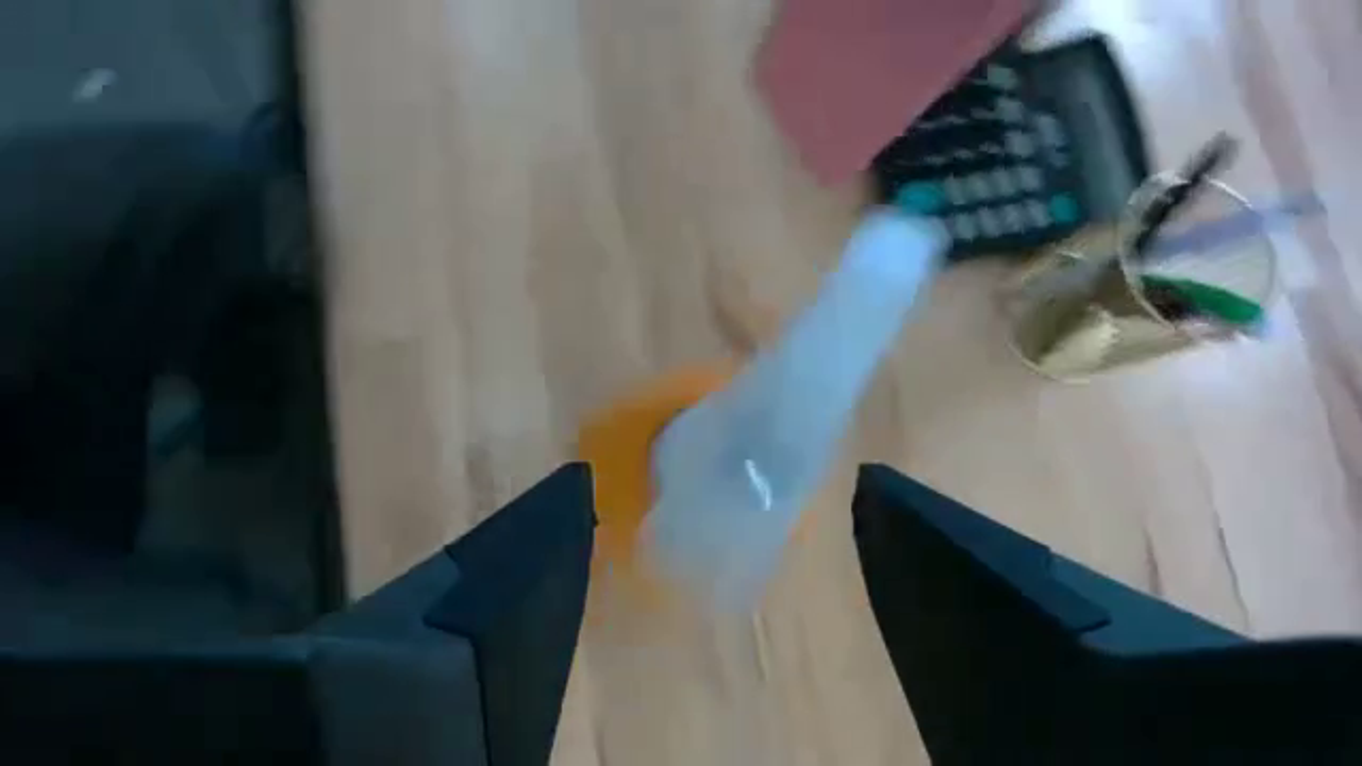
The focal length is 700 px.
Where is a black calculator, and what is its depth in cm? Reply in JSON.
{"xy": [1001, 158], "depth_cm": 39.8}
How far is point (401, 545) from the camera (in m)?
0.354
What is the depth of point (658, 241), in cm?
39.4
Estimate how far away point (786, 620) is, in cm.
36.7
